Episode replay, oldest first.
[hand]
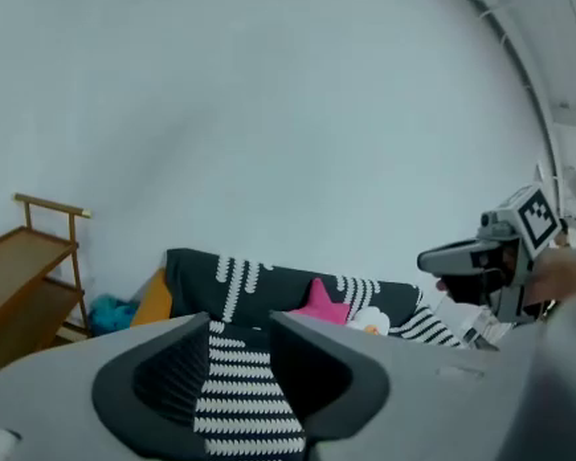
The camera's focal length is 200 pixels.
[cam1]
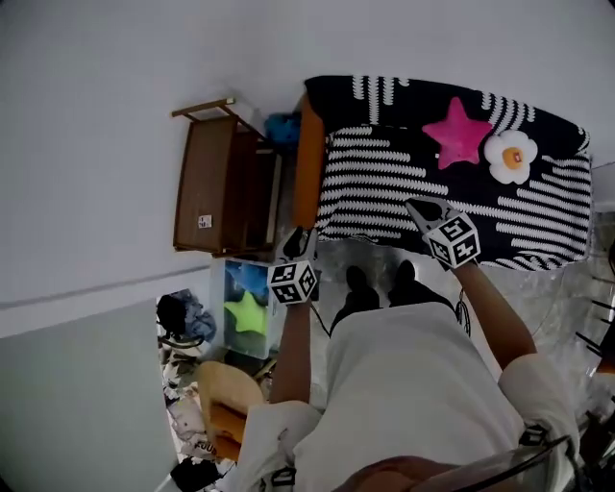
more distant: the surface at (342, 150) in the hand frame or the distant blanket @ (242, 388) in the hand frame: surface at (342, 150) in the hand frame
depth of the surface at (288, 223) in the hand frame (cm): 84.6
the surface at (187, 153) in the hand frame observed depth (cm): 62.8
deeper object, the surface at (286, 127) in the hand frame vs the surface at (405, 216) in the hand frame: surface at (405, 216) in the hand frame
